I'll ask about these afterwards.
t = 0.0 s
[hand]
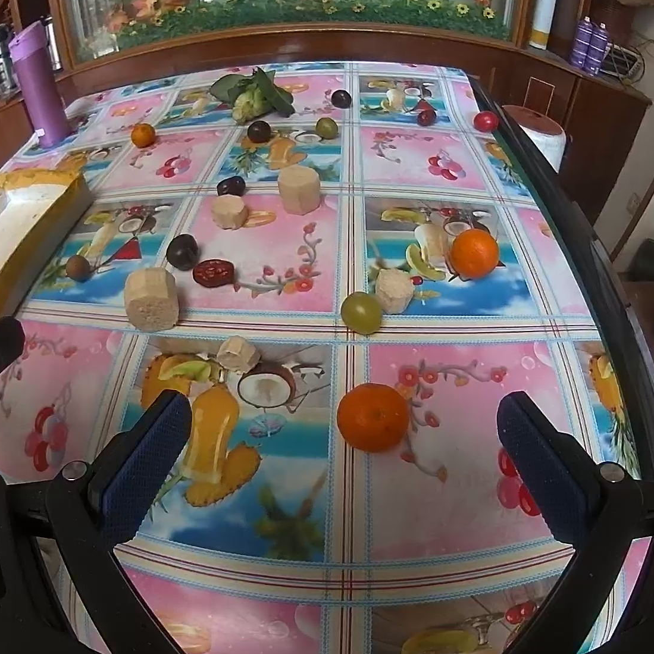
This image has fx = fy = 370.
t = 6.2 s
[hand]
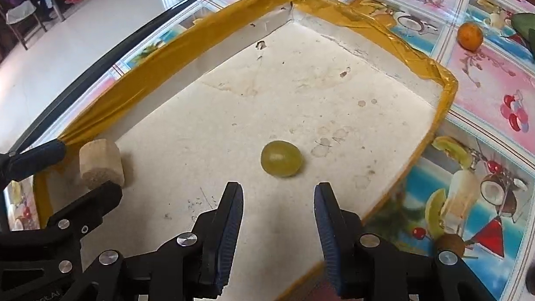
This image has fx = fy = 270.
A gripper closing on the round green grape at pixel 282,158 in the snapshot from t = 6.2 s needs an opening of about 0.029 m.
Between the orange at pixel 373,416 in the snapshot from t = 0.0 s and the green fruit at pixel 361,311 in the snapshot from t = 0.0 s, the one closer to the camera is the orange.
